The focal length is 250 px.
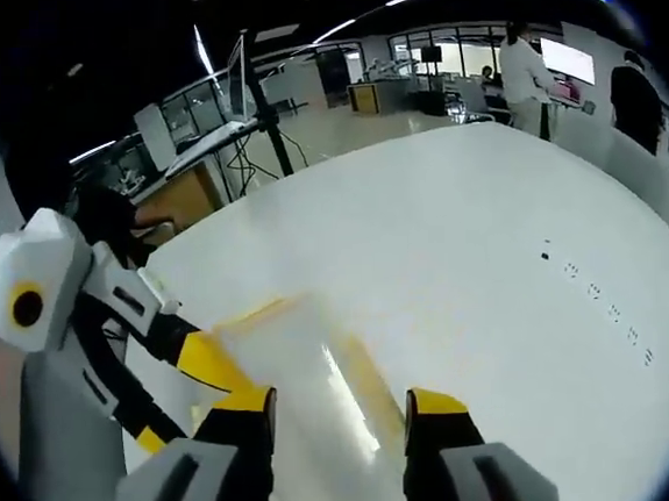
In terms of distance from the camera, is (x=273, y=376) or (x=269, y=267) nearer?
(x=273, y=376)

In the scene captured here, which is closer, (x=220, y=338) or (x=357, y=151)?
(x=220, y=338)

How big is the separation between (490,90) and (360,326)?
12.437ft

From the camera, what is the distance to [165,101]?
3.357 meters

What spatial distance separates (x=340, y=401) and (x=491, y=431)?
0.127m

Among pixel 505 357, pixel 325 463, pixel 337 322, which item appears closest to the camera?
pixel 325 463

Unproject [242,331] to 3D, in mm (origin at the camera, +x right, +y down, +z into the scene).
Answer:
(-101, 88, 243)

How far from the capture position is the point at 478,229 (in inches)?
11.10

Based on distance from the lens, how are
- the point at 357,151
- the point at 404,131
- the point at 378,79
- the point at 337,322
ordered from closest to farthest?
the point at 337,322
the point at 357,151
the point at 404,131
the point at 378,79

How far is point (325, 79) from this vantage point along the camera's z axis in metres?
4.537

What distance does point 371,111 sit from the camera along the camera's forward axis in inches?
153.79

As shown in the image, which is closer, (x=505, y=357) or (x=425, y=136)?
(x=505, y=357)

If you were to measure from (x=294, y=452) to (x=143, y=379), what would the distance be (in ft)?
0.755

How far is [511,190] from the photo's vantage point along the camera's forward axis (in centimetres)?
33.9

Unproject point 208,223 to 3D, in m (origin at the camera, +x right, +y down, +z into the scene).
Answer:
(-0.270, -0.062, 0.476)

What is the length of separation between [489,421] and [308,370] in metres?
0.161

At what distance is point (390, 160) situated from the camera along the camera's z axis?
0.502 meters

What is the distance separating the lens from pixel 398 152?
534mm

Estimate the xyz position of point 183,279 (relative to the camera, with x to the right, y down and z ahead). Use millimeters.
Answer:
(-250, 43, 346)

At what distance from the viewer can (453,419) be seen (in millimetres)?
67

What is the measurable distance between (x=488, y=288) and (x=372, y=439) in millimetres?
182

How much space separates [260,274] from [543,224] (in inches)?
16.29

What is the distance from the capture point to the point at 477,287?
0.219 m
